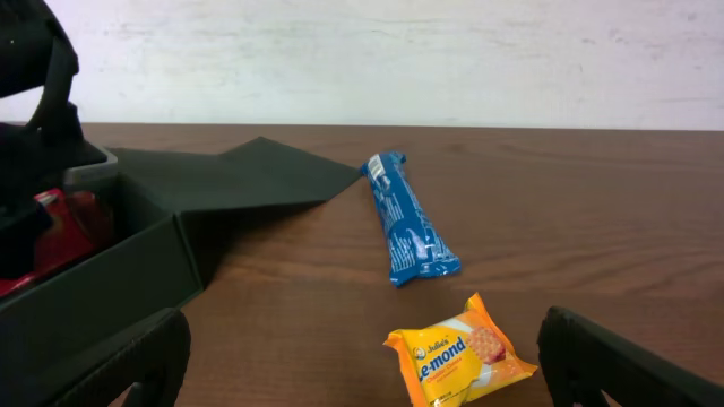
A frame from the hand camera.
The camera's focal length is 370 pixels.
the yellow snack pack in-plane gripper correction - Right by 0.064 meters, down by 0.117 meters.
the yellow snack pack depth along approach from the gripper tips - 0.097 meters.
